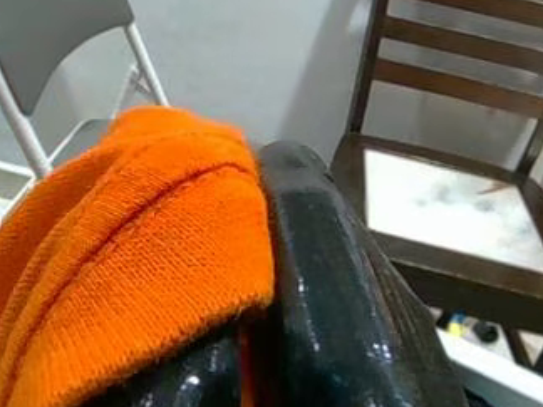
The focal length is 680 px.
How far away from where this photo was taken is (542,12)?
1.181 metres

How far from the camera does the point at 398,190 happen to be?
1.111m

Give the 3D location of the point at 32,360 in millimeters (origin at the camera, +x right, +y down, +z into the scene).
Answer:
(-21, 14, 60)

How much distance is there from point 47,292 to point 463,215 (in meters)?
1.076

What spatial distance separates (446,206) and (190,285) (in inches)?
42.31

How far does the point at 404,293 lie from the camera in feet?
0.227

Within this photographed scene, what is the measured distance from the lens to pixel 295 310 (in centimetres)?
6.2

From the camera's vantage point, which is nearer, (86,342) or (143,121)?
(86,342)

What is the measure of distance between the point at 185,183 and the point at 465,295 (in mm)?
941

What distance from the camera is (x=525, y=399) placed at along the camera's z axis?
0.494 m

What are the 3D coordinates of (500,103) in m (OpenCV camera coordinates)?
(0.396, -0.176, 1.225)

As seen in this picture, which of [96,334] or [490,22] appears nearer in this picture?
[96,334]

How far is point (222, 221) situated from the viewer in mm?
66

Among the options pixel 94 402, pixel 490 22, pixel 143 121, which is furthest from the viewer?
pixel 490 22

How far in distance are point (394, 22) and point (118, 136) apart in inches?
46.45

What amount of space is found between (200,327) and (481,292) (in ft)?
3.108

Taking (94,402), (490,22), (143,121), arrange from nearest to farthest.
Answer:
(94,402), (143,121), (490,22)

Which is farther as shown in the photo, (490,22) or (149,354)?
(490,22)

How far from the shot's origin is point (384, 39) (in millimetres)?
1232

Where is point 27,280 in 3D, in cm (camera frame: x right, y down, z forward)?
(-2.6, 0.8, 7.3)

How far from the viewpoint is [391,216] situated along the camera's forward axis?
1038mm

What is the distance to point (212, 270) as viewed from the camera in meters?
0.062
